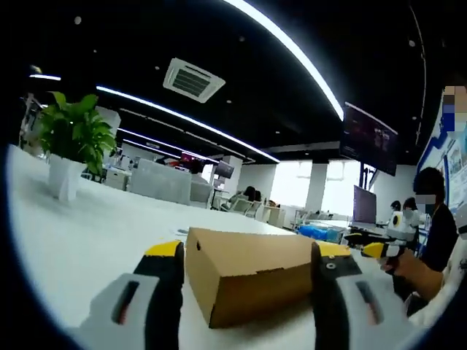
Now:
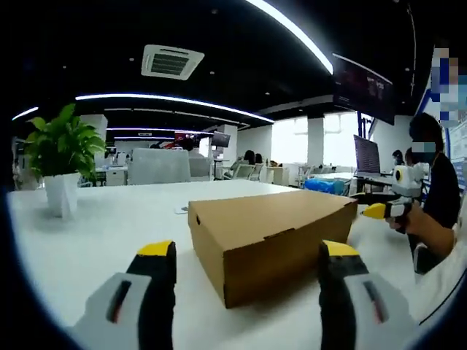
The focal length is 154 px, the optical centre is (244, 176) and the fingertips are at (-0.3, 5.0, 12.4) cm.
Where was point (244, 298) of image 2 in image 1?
[229, 321]
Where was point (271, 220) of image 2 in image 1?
[265, 257]
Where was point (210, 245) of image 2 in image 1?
[207, 269]
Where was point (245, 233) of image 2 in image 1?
[241, 265]
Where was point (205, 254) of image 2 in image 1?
[197, 277]
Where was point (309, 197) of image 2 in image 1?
[301, 242]
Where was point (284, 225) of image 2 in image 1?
[276, 263]
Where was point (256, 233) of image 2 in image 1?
[250, 267]
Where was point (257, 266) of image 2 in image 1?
[246, 295]
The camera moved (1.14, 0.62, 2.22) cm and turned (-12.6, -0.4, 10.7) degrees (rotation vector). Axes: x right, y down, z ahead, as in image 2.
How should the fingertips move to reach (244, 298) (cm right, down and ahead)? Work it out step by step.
Match in image 1: (229, 321)
Lens distortion: too large to triangulate
Depth ≈ 13.4 cm
Right of the camera ≈ 0.0 cm
Down from the camera ≈ 13.8 cm
From the fingertips = (right, down, depth) - fingertips = (0.0, 13.8, 13.4) - (-0.3, 5.0, 12.4) = (0.3, 8.8, 1.0) cm
Would closing now pinch that exact spot? no
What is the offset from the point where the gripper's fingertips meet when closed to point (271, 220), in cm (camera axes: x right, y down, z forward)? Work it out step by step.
Match in image 1: (265, 257)
Lens distortion: small
Without the rotation = (265, 257) rotated by (12.6, 0.4, -10.7) degrees = (275, 213)
Shift in y = 213 - 220 = -7 px, too small to triangulate
Depth ≈ 17.4 cm
Right of the camera ≈ 3.2 cm
Down from the camera ≈ 5.1 cm
From the fingertips = (right, down, depth) - fingertips = (3.2, 5.1, 17.4) - (-0.3, 5.0, 12.4) = (3.5, 0.1, 5.0) cm
Would closing now pinch that exact spot? no
